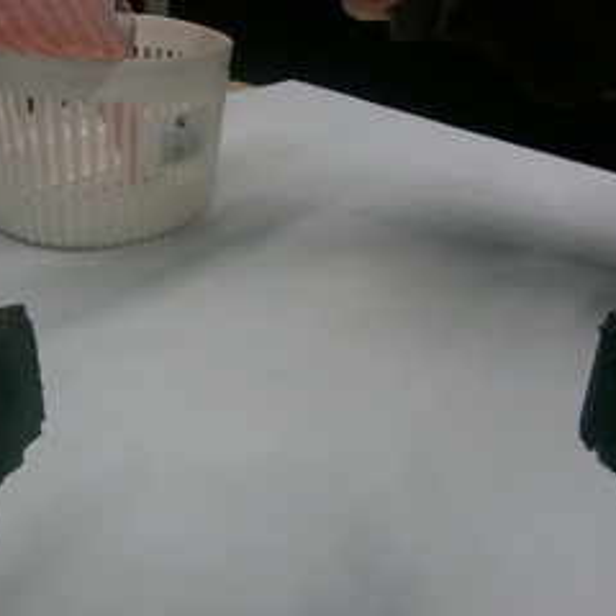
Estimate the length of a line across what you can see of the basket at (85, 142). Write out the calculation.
Real size ≈ 9.7 cm
Edge pixels: (85, 61), (90, 248)
Size in pixels = √((90 − 85)² + (248 − 61)²) = 187 px
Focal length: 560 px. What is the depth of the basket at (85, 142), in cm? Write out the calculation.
Distance from the camera = focal length × real size ÷ size in pixels = 560 × 9.7 ÷ 187 = 29.0 cm
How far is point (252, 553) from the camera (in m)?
0.173
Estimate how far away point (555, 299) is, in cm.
32.6
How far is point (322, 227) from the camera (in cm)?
37.0
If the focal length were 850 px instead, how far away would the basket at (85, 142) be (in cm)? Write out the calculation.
Distance from the camera = focal length × real size ÷ size in pixels = 850 × 9.7 ÷ 187 = 44.1 cm
